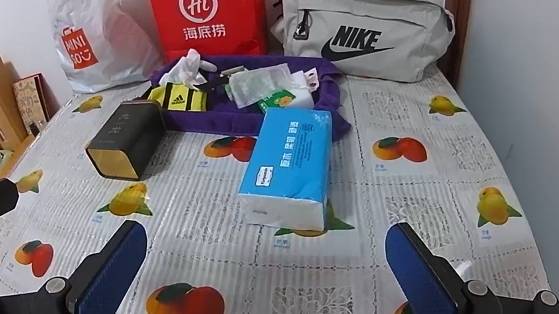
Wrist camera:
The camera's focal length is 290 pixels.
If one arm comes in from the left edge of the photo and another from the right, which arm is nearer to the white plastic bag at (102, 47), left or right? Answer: left
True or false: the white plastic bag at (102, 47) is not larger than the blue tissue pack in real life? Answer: false
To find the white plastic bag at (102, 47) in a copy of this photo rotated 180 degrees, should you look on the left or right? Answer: right
